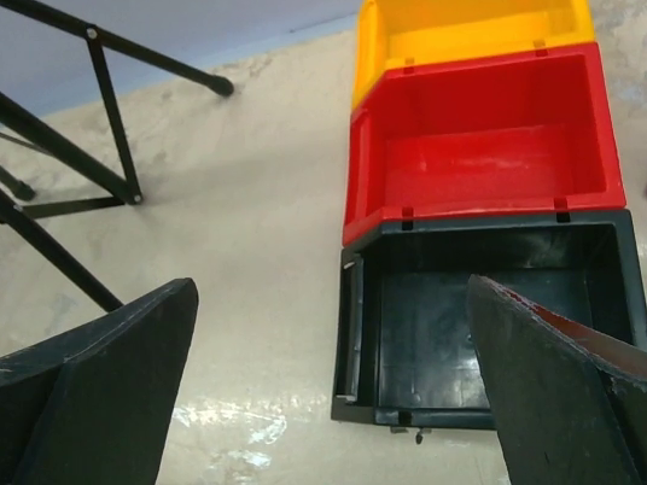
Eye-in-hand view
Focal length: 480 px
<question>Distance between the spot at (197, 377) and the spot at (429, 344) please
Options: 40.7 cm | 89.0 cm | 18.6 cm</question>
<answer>18.6 cm</answer>
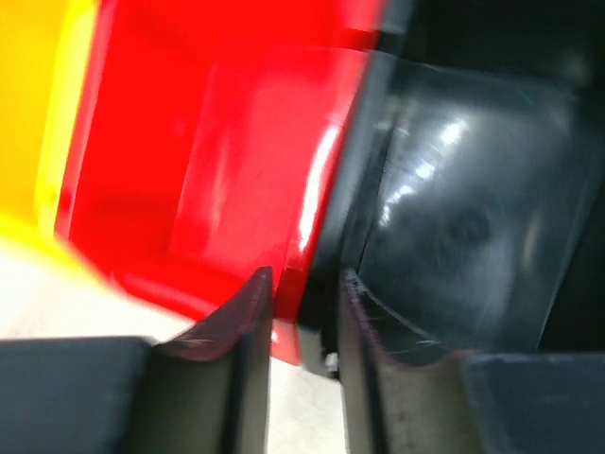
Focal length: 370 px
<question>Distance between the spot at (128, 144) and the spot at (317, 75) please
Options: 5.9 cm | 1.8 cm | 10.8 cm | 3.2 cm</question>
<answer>10.8 cm</answer>
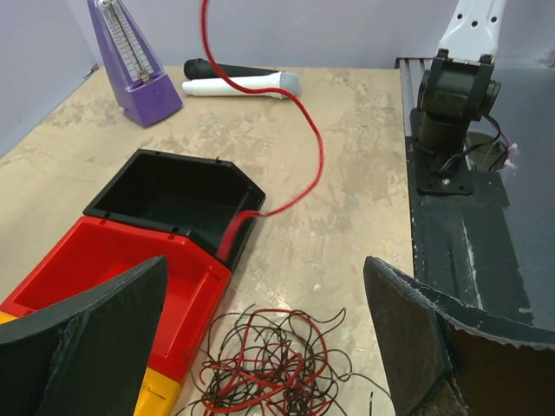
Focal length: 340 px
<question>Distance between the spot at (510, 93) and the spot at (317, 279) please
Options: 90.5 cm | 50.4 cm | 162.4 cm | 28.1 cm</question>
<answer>50.4 cm</answer>
